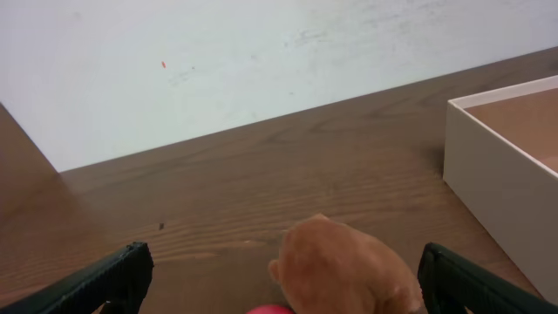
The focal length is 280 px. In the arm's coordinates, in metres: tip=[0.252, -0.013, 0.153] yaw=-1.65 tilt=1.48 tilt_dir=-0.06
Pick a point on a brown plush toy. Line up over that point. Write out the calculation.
Brown plush toy: pixel (342, 275)
Going straight down, the gripper lands: below the image
Error right in the image ≈ 0.021 m
Error up in the image ≈ 0.051 m
Image right, in the arm's axes = (cos(yaw), sin(yaw)) = (cos(-1.65), sin(-1.65)) = (-0.079, -0.997)
Image up, in the arm's axes = (-sin(yaw), cos(yaw)) = (0.997, -0.079)
Move = error right · image right + error up · image up = 0.021 · (-0.079, -0.997) + 0.051 · (0.997, -0.079) = (0.049, -0.025) m
Goal = tip + move = (0.252, -0.013) + (0.049, -0.025) = (0.301, -0.038) m
Distance to move = √(0.049² + (-0.025)²) = 0.055 m
Lined up before moving (within 0.02 m)? 0.055 ≥ 0.02, so no
